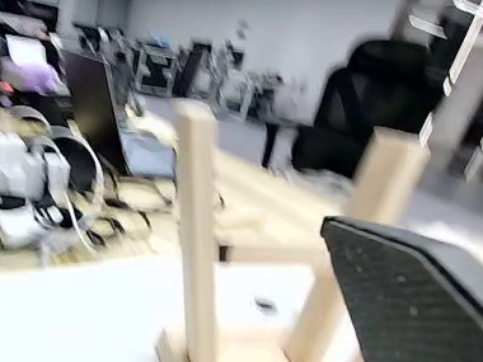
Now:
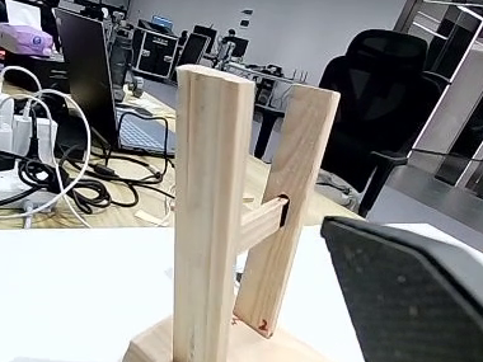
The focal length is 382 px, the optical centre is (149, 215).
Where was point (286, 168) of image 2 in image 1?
moved
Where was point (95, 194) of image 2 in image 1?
[109, 229]
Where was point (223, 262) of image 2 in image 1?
moved
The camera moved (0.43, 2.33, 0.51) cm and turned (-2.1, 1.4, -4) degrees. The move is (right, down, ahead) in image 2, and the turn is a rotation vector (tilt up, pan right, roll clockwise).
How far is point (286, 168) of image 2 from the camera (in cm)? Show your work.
Match in image 1: it moved, so can't triangulate
Depth by eye ~ 28.5 cm
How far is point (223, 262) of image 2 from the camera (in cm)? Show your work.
Match in image 1: it moved, so can't triangulate
Depth by eye ~ 22.2 cm
